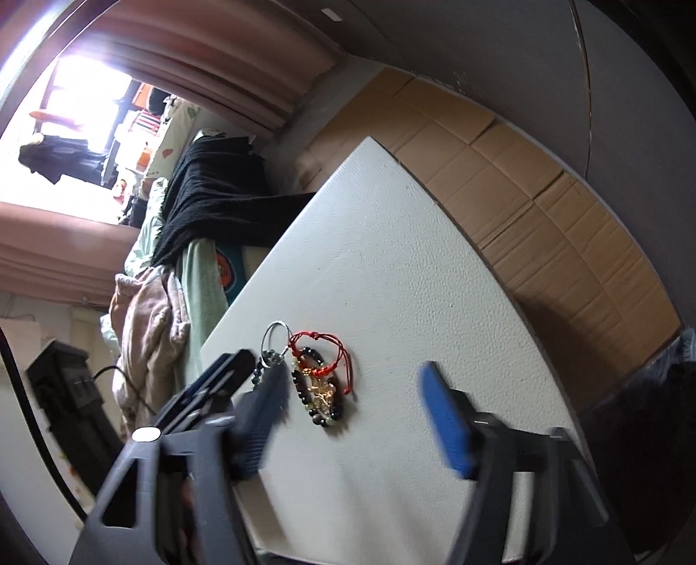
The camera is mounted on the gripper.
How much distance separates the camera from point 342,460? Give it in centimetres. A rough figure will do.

19cm.

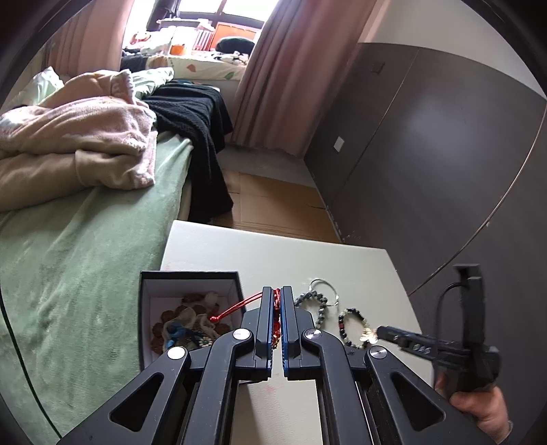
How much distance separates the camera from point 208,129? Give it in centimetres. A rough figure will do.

64cm.

